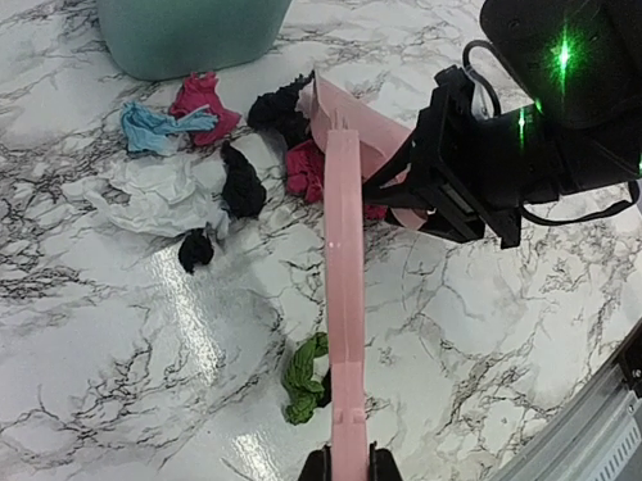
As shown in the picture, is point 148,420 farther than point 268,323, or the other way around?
point 268,323

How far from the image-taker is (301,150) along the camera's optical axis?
0.37m

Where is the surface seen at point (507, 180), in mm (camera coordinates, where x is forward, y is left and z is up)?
(219, -101, 33)

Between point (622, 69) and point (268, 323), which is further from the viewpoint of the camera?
point (268, 323)

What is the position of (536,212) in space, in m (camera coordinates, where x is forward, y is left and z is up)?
(0.475, -0.257, 0.034)

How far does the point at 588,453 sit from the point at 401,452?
236 millimetres

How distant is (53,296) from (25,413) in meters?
0.09

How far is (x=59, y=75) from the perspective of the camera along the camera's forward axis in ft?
1.17

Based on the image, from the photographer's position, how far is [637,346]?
1.431 ft

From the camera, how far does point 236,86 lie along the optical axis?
16.28 inches

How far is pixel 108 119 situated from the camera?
13.97 inches

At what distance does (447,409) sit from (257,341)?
0.560 feet

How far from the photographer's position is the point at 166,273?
0.32m

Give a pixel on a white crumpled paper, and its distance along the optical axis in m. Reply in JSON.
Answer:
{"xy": [159, 191], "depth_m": 0.327}

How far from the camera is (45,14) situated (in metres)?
0.38

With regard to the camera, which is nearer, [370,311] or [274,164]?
[370,311]

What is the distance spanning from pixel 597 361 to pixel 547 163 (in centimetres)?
34.6

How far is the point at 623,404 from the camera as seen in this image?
40.5 centimetres
